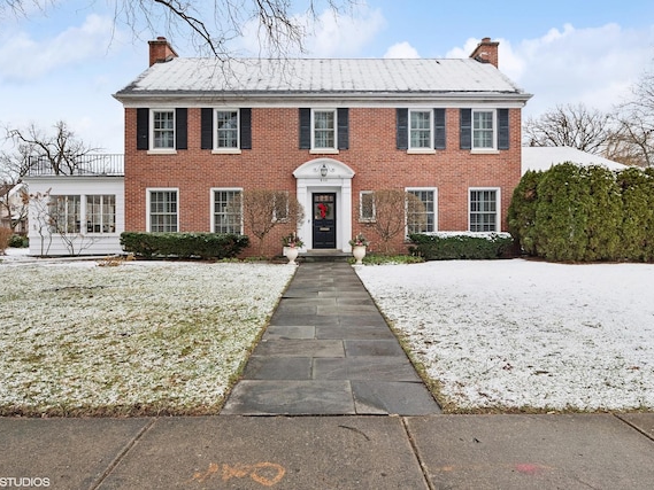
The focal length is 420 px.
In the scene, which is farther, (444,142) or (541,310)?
(444,142)

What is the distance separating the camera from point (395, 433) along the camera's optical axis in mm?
2549

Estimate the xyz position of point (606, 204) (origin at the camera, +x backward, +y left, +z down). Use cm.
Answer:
(-1174, -787, -114)

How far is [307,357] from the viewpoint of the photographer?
4089 millimetres

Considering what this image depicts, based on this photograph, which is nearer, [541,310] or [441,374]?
[441,374]

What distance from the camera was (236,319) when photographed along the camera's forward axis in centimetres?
544

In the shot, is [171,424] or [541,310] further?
[541,310]

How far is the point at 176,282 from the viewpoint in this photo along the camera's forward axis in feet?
28.4

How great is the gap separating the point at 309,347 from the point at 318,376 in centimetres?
90

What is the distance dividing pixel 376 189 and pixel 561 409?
491 inches

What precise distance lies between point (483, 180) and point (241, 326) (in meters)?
12.6

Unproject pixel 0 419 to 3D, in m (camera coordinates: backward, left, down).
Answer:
(-2.69, 2.12, 1.14)

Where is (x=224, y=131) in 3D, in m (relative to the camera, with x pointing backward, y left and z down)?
(-15.30, 3.77, -4.20)

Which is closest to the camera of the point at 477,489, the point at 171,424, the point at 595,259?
the point at 477,489

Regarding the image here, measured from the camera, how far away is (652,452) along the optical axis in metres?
2.33

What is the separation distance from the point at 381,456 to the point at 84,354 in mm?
3099

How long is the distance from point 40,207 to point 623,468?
19120 mm

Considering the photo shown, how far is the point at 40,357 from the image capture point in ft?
12.6

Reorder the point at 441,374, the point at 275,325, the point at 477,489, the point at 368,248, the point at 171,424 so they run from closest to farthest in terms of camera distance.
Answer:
the point at 477,489
the point at 171,424
the point at 441,374
the point at 275,325
the point at 368,248

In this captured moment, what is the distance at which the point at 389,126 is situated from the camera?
15.2 m

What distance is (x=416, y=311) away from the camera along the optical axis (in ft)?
19.4

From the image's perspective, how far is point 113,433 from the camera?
251cm

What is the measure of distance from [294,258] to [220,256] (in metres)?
2.68
